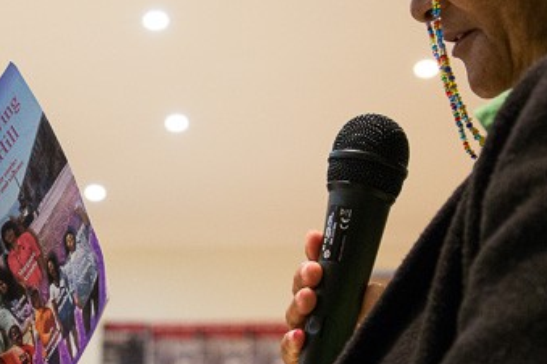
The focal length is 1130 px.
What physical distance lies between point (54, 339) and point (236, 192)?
6174 millimetres

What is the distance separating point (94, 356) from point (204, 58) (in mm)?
3474

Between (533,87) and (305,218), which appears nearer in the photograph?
(533,87)

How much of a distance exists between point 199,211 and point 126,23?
2.72 m

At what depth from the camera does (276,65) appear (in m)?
5.34

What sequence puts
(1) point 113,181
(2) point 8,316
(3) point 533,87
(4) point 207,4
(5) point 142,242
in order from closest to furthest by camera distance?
(3) point 533,87 < (2) point 8,316 < (4) point 207,4 < (1) point 113,181 < (5) point 142,242

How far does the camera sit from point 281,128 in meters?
6.08

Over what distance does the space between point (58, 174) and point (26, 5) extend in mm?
3959

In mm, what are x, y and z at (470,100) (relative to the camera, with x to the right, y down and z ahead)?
(1024, -422, 5902)

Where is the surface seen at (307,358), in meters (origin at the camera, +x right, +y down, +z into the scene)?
(0.03, 0.17, 1.06)

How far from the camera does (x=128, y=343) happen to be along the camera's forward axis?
26.7ft

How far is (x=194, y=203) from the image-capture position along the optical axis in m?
7.35

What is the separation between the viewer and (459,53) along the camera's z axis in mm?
1031

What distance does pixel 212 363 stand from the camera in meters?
8.11

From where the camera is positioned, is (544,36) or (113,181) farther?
(113,181)

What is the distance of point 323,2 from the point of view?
186 inches

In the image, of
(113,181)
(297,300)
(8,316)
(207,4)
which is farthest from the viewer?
(113,181)

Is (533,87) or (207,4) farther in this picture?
(207,4)

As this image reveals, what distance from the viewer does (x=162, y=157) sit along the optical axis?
654 centimetres

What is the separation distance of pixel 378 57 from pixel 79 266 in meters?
4.31

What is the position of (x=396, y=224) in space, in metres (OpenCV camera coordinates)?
(0.87, 0.31, 8.05)

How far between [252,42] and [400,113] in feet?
3.78

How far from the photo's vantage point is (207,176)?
6.82 m
